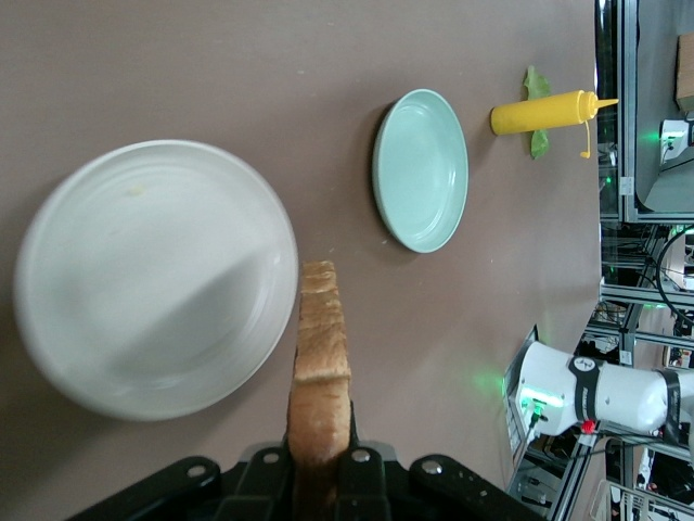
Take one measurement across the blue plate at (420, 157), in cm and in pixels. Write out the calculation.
Physical size ≈ 20.2 cm
Opposite edges: (420, 89), (420, 252)
Apparent size = 252 - 89 = 163 px
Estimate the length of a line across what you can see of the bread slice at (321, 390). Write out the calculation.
Physical size ≈ 1.8 cm
Opposite edges: (291, 390), (348, 390)
Apparent size = 348 - 291 = 57 px
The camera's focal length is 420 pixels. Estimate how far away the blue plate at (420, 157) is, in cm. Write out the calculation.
Depth = focal length · physical size / apparent size = 420 · 20.2 / 163 = 52.0 cm
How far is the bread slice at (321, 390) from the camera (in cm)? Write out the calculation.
Depth = focal length · physical size / apparent size = 420 · 1.8 / 57 = 13.3 cm
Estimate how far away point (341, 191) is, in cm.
46.0
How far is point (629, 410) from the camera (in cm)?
76.5
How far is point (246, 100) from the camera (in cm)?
36.4
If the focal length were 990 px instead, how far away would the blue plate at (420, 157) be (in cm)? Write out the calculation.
Depth = focal length · physical size / apparent size = 990 · 20.2 / 163 = 122.7 cm
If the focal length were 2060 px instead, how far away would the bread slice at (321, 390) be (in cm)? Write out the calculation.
Depth = focal length · physical size / apparent size = 2060 · 1.8 / 57 = 65.1 cm
